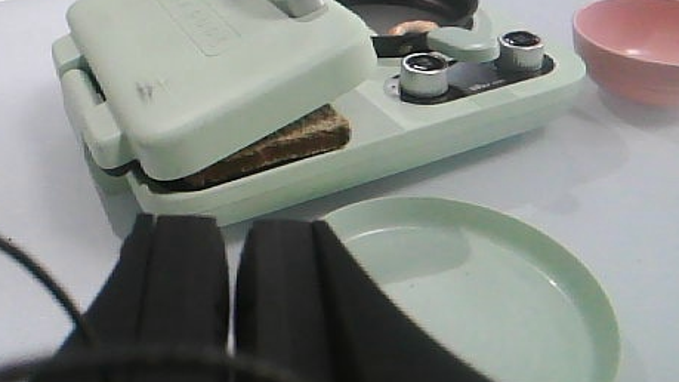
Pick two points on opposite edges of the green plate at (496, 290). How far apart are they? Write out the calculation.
Real size ~ 16.9 cm
Edges: (361, 201), (615, 371)
Size in pixels = sqrt((615 - 361)**2 + (371 - 201)**2) = 306 px
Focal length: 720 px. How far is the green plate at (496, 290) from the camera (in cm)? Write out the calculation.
Depth = focal length * real size / size in pixels = 720 * 16.9 / 306 = 39.8 cm
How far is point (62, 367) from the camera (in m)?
0.074
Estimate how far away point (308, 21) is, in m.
0.462
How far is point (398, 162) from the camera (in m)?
0.494
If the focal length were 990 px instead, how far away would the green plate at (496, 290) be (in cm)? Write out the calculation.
Depth = focal length * real size / size in pixels = 990 * 16.9 / 306 = 54.7 cm
